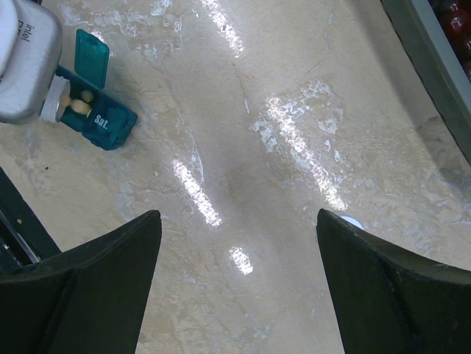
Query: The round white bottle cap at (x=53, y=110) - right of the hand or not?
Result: No.
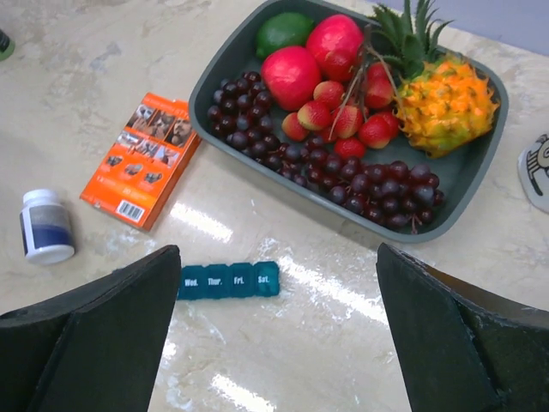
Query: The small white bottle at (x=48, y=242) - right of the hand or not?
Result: No.
